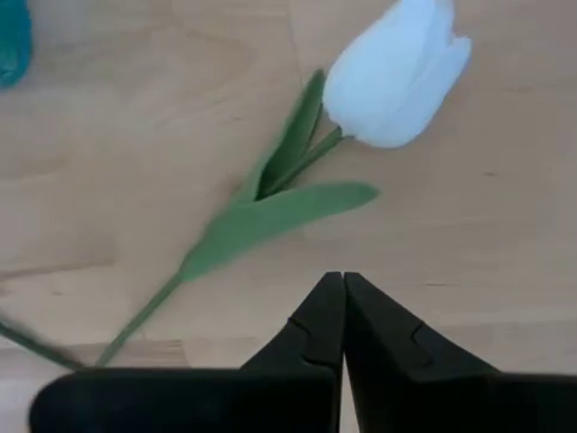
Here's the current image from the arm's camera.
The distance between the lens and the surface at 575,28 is 5 inches.
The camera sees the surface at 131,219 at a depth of 7 inches.
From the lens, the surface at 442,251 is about 6 inches away.
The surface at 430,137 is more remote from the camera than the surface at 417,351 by 3 inches.
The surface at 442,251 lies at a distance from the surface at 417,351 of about 4 inches.
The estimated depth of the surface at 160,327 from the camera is 8 inches.
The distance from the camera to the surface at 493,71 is 5 inches.
